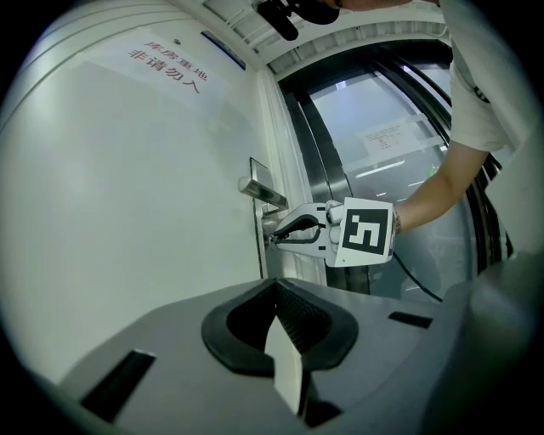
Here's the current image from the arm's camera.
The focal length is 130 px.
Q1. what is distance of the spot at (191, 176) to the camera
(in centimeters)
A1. roughly 16.4 centimeters

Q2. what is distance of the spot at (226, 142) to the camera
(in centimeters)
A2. roughly 23.8 centimeters

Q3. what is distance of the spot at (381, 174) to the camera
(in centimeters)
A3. roughly 53.1 centimeters

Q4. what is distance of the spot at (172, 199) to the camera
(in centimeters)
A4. roughly 13.6 centimeters

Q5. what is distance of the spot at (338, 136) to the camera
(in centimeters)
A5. roughly 67.1 centimeters

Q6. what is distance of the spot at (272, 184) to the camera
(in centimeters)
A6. roughly 34.1 centimeters

